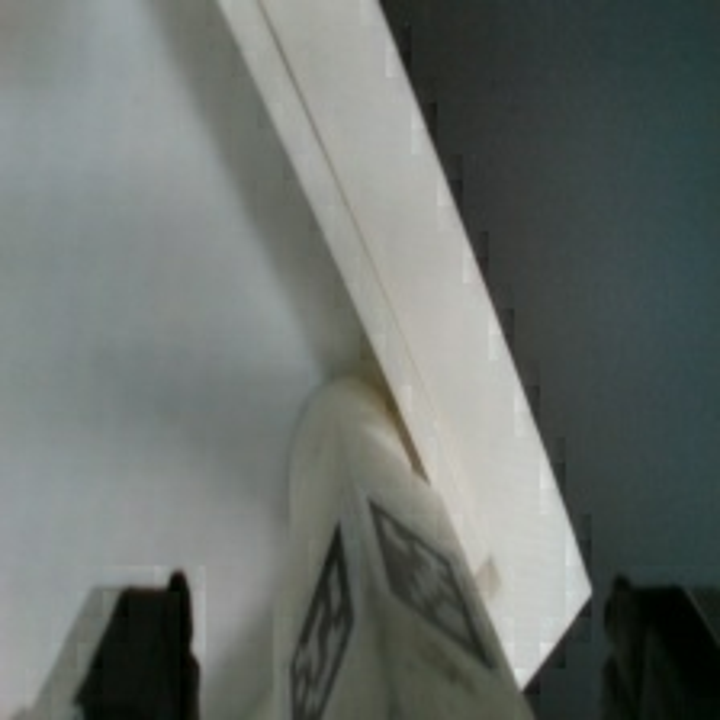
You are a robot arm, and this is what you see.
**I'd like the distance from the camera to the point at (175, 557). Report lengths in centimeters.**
roughly 14.7 cm

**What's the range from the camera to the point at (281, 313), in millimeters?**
roughly 141 mm

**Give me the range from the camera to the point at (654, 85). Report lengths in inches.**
roughly 6.0 in

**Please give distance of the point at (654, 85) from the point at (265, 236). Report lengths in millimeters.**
roughly 117 mm

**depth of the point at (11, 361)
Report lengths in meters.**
roughly 0.133 m

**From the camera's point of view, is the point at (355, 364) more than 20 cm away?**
no

